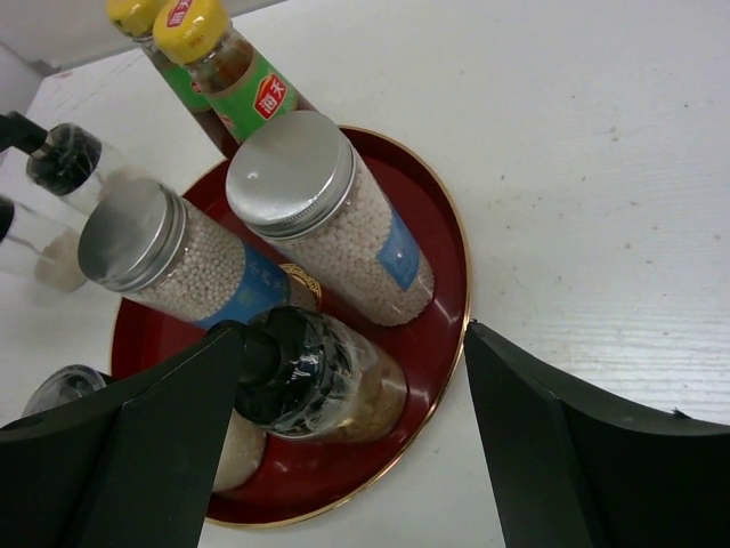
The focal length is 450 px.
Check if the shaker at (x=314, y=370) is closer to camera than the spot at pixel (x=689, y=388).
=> yes
